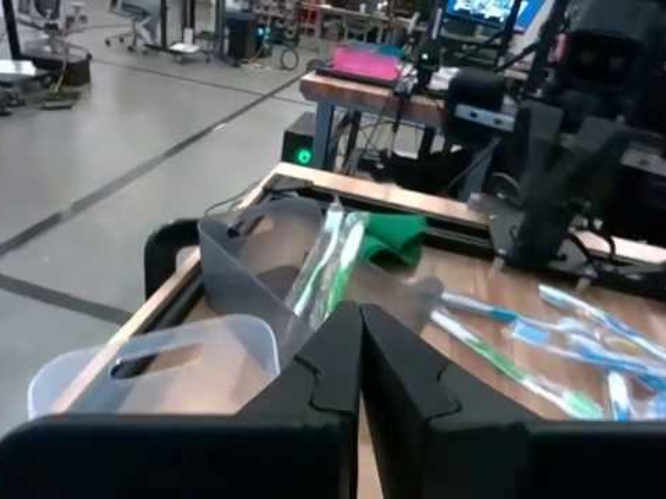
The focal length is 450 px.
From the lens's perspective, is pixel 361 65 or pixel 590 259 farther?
pixel 361 65

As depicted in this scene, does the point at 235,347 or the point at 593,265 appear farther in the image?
the point at 593,265

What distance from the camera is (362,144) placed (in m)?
2.808

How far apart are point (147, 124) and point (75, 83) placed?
1.065 metres

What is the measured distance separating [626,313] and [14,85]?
4233 mm

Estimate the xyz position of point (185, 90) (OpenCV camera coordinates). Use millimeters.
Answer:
(-1482, -1590, 4447)

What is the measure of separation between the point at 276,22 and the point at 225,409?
240.19 inches

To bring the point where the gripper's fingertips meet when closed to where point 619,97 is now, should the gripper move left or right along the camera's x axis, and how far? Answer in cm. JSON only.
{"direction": "right", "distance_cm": 19.0}

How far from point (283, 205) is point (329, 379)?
42.6 cm

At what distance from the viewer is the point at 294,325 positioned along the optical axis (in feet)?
1.033

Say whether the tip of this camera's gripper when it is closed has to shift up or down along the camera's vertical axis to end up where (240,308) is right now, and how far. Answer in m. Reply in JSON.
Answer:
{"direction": "down", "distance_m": 0.029}

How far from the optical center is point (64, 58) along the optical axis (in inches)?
149.43

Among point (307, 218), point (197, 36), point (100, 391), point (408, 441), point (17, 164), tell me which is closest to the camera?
point (408, 441)

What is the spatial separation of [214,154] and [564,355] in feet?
9.890

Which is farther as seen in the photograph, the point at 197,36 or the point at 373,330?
the point at 197,36

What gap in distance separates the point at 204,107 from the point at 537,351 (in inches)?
162.52

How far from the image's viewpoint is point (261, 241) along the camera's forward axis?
48.0 centimetres

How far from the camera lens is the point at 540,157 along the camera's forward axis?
306mm

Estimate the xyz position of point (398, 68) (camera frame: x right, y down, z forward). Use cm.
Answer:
(26.5, -73.4, 183.2)

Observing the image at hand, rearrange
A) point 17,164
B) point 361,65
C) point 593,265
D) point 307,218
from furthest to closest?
point 17,164, point 361,65, point 593,265, point 307,218

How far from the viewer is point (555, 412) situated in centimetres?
38.3

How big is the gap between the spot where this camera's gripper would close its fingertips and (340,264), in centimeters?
32.2

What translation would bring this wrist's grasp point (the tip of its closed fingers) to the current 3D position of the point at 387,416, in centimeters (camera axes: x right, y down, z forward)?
(0.3, 0.9, -3.2)

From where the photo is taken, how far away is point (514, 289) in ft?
1.805

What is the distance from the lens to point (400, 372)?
7.1 cm

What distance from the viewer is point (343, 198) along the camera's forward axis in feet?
2.181

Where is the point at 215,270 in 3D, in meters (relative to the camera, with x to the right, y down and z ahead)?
(-0.103, 0.019, 0.390)
